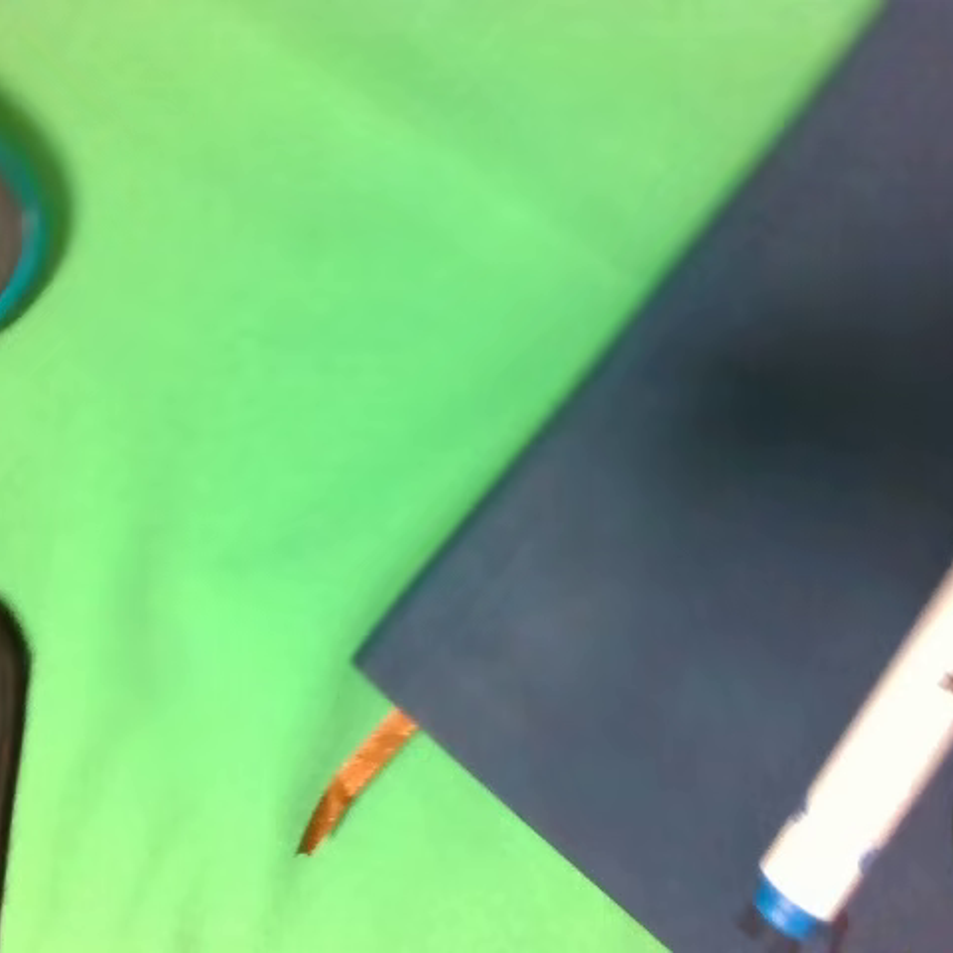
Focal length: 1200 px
(1) Say whether the notebook @ x=648, y=636 is less than 200 mm from the pincer tips.
Solution: Yes.
